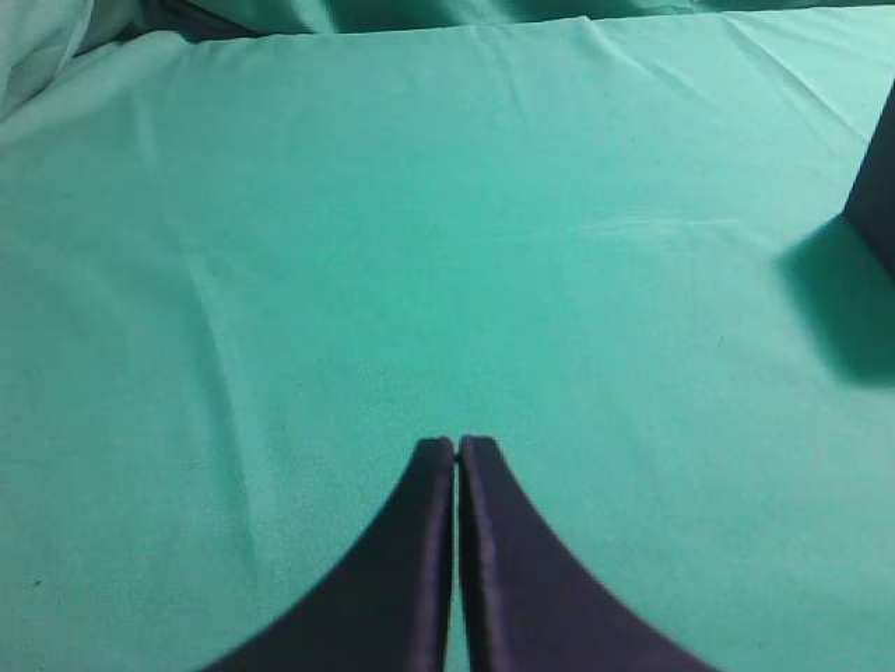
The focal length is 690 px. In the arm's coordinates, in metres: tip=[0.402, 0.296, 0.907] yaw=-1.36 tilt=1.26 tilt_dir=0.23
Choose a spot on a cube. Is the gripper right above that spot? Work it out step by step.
Cube: pixel (876, 181)
Spot straight below the gripper: below the image
Error right in the image ≈ 0.210 m
Error up in the image ≈ 0.246 m
Image right, in the arm's axes = (cos(yaw), sin(yaw)) = (cos(-1.36), sin(-1.36)) = (0.209, -0.978)
Image up, in the arm's axes = (-sin(yaw), cos(yaw)) = (0.978, 0.209)
Move = error right × image right + error up × image up = 0.210 × (0.209, -0.978) + 0.246 × (0.978, 0.209) = (0.284, -0.154) m
Target = tip + move = (0.402, 0.296) + (0.284, -0.154) = (0.686, 0.142) m
Length of the move = √(0.284² + (-0.154)²) = 0.323 m
Lined up (within 0.02 m)? 0.323 ≥ 0.02, so no
